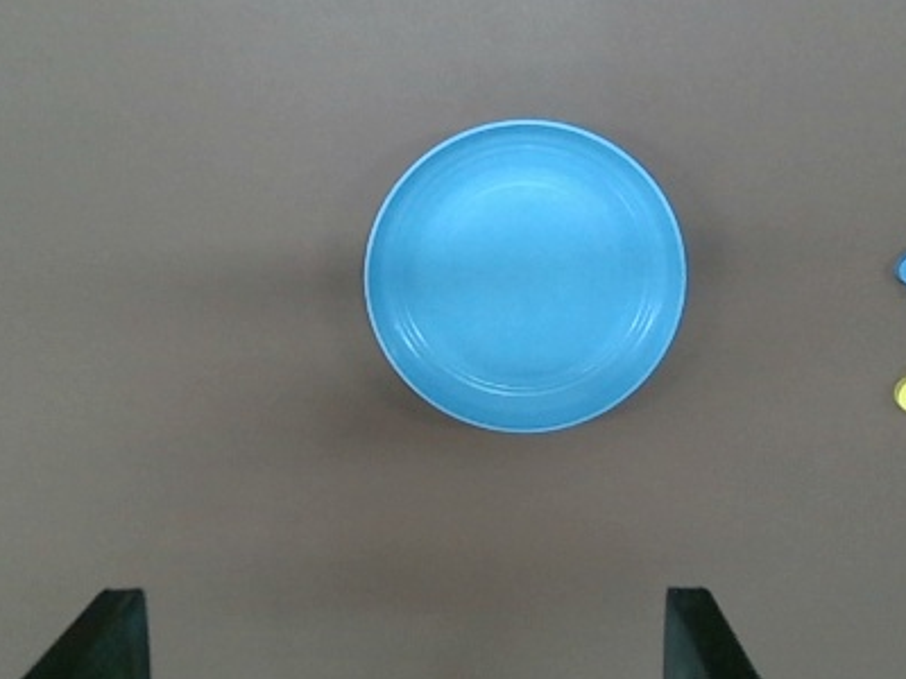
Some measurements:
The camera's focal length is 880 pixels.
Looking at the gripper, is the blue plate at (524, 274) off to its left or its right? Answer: Right
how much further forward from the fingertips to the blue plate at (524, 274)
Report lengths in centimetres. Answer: 40.0 centimetres
